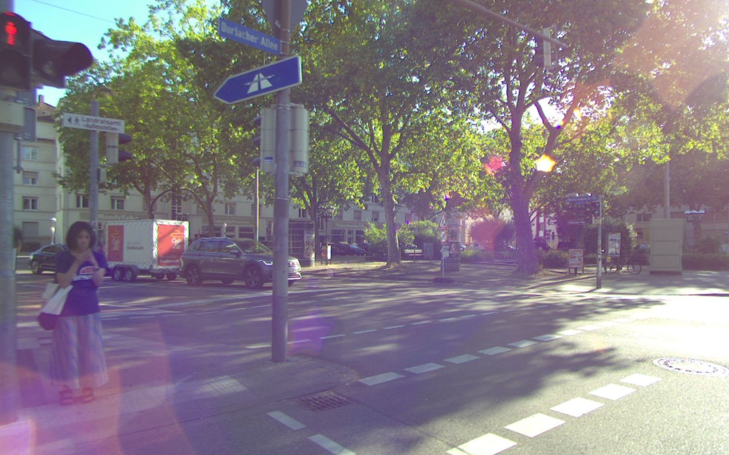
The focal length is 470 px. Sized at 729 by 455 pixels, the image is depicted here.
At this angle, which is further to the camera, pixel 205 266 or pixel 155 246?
pixel 155 246

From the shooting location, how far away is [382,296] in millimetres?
12706

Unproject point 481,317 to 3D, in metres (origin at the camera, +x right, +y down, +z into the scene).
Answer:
(2.30, 1.70, 9.26)

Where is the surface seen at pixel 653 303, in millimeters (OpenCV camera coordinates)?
(6973, 1772, 11386)

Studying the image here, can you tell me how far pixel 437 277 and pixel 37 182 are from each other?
5883 centimetres

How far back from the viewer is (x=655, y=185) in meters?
54.0

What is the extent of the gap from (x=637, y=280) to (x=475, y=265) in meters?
10.3

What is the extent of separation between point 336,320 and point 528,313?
3.97m

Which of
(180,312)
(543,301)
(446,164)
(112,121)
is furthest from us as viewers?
(446,164)

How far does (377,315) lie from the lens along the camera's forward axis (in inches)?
376

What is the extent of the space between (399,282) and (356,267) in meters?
8.62

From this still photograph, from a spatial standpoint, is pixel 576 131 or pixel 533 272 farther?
pixel 576 131

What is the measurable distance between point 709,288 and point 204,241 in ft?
56.8

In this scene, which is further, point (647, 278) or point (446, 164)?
point (446, 164)

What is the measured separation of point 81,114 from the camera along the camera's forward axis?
7149 millimetres

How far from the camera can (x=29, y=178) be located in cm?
5826

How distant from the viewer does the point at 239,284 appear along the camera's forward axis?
16.4 metres

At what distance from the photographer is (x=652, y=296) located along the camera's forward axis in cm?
1324

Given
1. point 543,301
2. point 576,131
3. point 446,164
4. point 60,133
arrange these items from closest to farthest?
1. point 543,301
2. point 576,131
3. point 446,164
4. point 60,133

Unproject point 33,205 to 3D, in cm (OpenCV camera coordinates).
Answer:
(-4121, -257, 5870)

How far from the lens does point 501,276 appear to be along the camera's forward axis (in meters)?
20.7

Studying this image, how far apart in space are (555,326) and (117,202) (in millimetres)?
58475

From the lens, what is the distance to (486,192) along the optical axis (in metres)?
32.2
